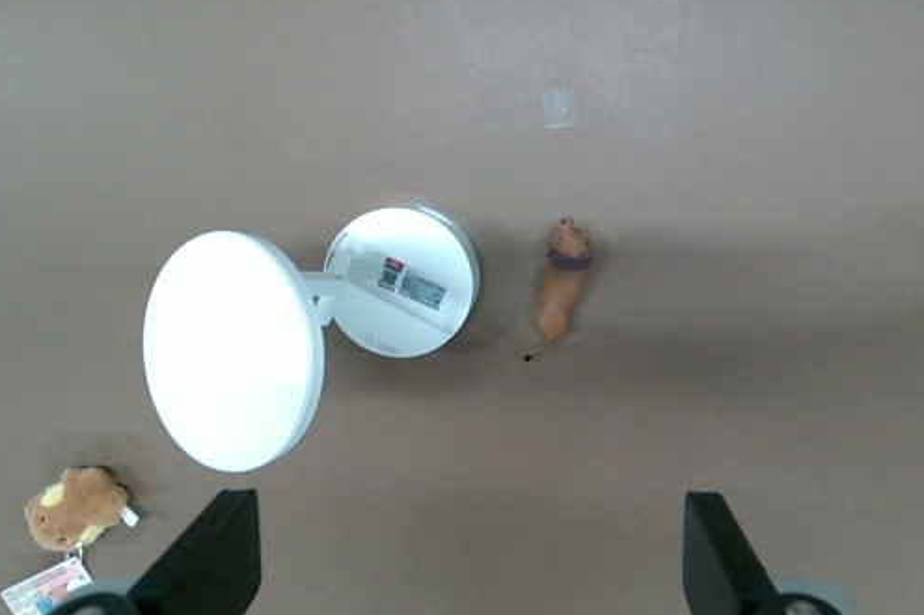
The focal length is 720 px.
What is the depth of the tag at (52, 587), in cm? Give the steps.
True span ≈ 7.9 cm
Opposite edges: (10, 610), (85, 571)
Span in the image = √((85 - 10)² + (610 - 571)²) = 85 px
Depth = focal length · true span / span in the image = 720 · 7.9 / 85 = 66.9 cm
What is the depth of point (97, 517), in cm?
61.5
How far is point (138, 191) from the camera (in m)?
0.592
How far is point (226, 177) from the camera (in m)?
0.584
